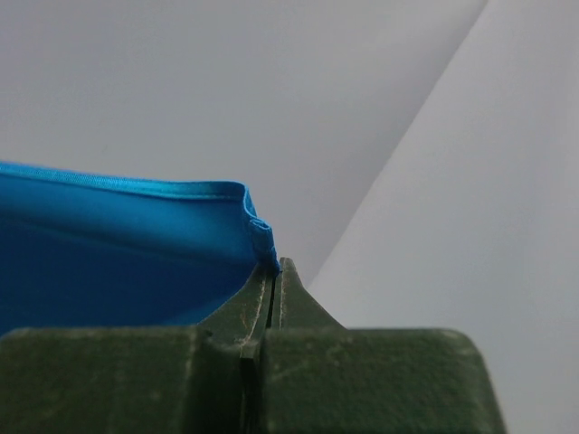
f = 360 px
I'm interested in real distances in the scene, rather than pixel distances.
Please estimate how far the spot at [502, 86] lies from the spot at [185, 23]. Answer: 56.1 cm.
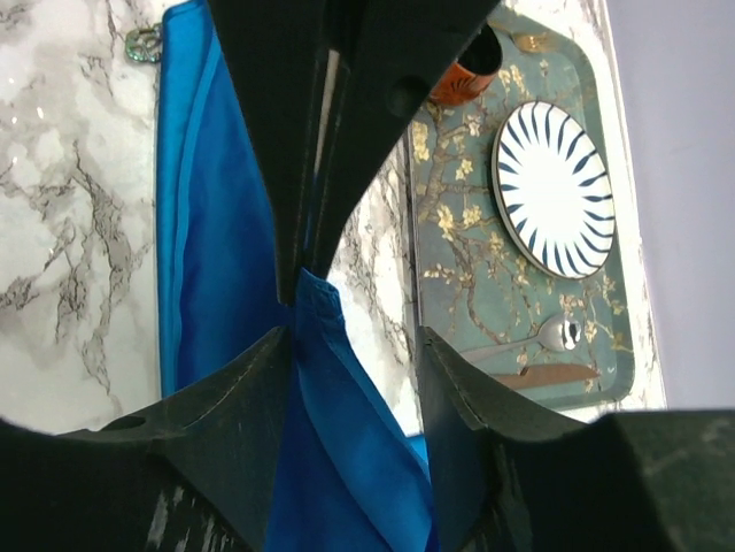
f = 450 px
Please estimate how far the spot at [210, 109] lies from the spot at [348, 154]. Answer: 26.6 cm.
